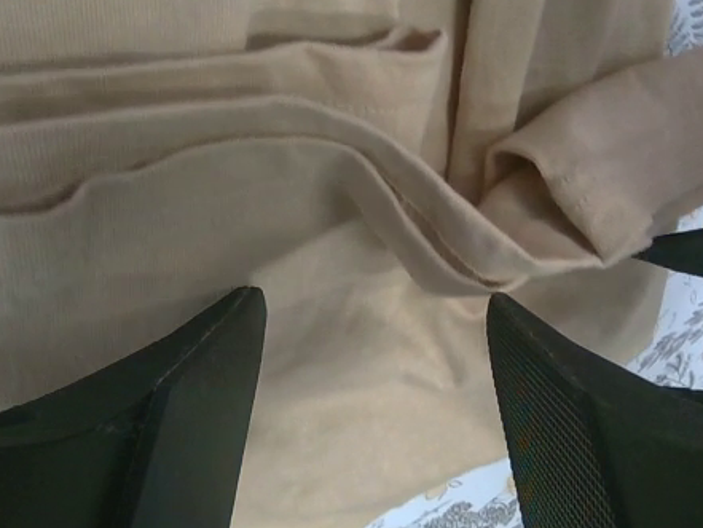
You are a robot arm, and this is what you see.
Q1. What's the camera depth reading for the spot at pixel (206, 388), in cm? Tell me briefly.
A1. Maybe 10.4 cm.

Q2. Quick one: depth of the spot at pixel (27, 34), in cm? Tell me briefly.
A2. Depth: 10.6 cm.

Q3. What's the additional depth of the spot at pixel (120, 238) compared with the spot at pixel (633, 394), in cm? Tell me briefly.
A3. Roughly 3.0 cm.

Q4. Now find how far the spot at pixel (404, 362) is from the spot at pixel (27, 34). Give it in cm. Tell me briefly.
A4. Looks like 13.3 cm.

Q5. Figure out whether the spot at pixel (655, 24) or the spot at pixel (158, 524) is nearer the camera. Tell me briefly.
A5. The closer one is the spot at pixel (158, 524).

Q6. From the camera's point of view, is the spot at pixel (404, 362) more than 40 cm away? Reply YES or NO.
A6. NO.

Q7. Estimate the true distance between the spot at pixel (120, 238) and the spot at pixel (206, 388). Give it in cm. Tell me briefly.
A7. Somewhere around 3.2 cm.

